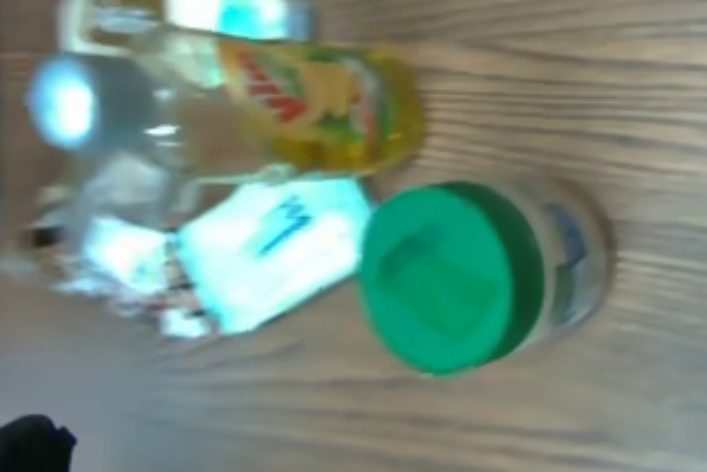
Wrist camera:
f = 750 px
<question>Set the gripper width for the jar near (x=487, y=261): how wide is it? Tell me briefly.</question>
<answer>Approximately 2.3in.</answer>
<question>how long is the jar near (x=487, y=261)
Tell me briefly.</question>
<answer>That's around 3.8in.</answer>
